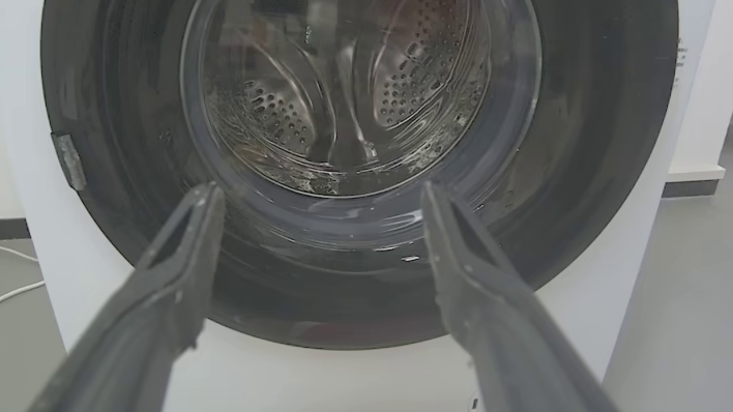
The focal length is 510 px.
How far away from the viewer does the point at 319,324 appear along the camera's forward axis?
0.504 m

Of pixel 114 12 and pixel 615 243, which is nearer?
pixel 114 12

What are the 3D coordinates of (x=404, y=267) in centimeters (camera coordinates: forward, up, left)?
(49.9, -5.9, -3.5)

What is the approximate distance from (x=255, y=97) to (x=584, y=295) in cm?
41.0

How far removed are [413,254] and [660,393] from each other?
1.754 ft

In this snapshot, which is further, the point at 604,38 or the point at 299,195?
the point at 299,195

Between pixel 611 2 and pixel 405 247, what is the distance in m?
0.273

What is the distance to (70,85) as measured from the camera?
1.196ft

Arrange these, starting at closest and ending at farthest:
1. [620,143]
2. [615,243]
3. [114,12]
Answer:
[114,12]
[620,143]
[615,243]

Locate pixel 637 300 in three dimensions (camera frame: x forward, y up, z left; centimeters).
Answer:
(95.7, -16.9, -48.5)

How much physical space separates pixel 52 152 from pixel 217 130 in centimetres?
14.0

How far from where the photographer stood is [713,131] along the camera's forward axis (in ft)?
4.034

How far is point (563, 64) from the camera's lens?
0.423 meters

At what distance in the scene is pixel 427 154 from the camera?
0.522 meters

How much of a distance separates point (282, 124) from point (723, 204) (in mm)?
1228

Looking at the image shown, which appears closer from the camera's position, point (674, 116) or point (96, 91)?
point (96, 91)

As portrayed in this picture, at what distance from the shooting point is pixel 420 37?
0.461 metres

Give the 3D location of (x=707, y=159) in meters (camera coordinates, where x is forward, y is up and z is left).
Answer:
(1.262, 0.112, -0.821)

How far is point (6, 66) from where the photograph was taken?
1.222ft

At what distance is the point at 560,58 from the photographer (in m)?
0.422

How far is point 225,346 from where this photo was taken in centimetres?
54.3

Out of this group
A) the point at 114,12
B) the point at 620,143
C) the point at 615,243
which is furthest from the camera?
the point at 615,243

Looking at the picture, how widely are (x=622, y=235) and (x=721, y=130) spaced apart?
3.051ft
